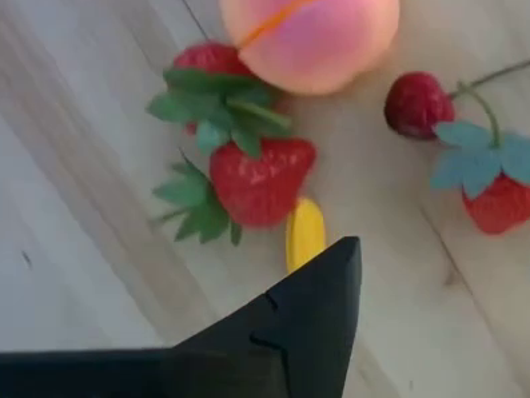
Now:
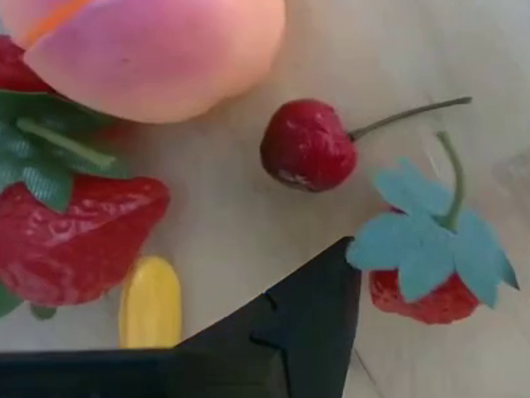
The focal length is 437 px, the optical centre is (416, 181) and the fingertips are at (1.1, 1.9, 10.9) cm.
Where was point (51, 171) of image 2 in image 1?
[246, 134]
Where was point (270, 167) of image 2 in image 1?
[391, 123]
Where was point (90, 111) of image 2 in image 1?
[274, 89]
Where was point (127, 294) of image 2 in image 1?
[291, 224]
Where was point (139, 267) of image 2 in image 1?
[298, 205]
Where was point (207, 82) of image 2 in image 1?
[354, 60]
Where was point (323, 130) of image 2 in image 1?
[430, 92]
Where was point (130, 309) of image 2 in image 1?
[294, 234]
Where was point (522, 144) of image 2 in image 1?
out of view
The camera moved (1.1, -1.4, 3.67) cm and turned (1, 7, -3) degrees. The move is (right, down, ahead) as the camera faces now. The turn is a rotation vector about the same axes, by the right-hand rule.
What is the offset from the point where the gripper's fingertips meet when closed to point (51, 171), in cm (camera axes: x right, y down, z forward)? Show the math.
Same point in image 1: (246, 134)
Lens distortion: small
With the camera's turn undone = (246, 134) rotated by (-1, -7, 3) degrees = (184, 128)
Parallax in x = 184 − 51 = 133 px
Pixels from centre = 184 − 416 = -232 px
Depth = (focal length × move right − pixels from centre × move ahead) ÷ parallax = (437 × 1.1 − (-232) × 3.67) ÷ 133 = (480.7 − (-851.44)) ÷ 133 = 1332.14 ÷ 133 = 10.0 cm
Right of the camera ≈ -8.5 cm
Down from the camera ≈ -0.2 cm
From the fingertips = (right, down, depth) − fingertips = (-8.5, -0.2, 10.0) − (1.1, 1.9, 10.9) = (-9.6, -2.1, -0.9) cm
Between the fingers? no
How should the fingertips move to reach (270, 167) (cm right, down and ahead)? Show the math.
Same point in image 1: (391, 123)
Lens distortion: small
With the camera's turn undone = (391, 123) rotated by (-1, -7, 3) degrees = (340, 127)
Parallax in x = 340 − 270 = 70 px
Pixels from centre = 340 − 416 = -76 px
Depth = (focal length × move right − pixels from centre × move ahead) ÷ parallax = (437 × 1.1 − (-76) × 3.67) ÷ 70 = (480.7 − (-278.92)) ÷ 70 = 759.62 ÷ 70 = 10.9 cm
Right of the camera = (x − centre x) × depth ÷ focal length = (270 − 416) × 10.9 ÷ 437 = -3.6 cm
Down from the camera = (y − centre y) × depth ÷ focal length = (167 − 181) × 10.9 ÷ 437 = -0.3 cm
From the fingertips = (right, down, depth) − fingertips = (-3.6, -0.3, 10.9) − (1.1, 1.9, 10.9) = (-4.7, -2.2, 0.0) cm
Between the fingers? no
